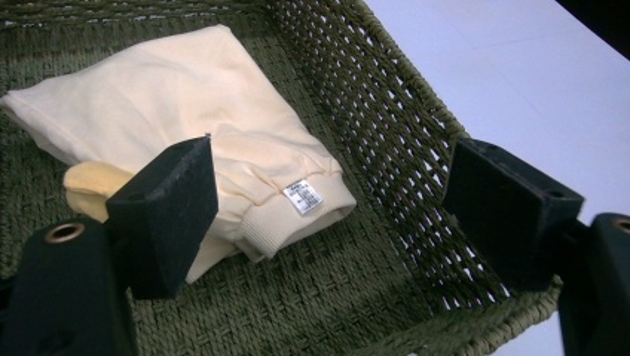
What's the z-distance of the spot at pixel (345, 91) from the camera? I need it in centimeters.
approximately 27 cm
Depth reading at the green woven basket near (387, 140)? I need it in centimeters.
approximately 23 cm
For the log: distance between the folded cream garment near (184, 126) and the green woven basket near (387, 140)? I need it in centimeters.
approximately 14 cm
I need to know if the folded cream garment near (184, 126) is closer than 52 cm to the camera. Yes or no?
yes
